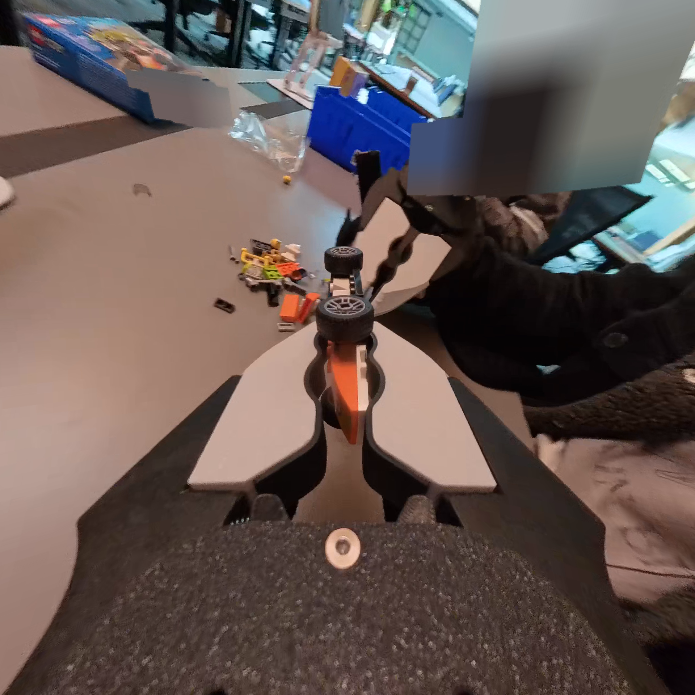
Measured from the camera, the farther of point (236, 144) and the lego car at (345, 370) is point (236, 144).
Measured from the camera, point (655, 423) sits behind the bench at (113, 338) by 55 millimeters.
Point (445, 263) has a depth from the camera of 220 millimeters.
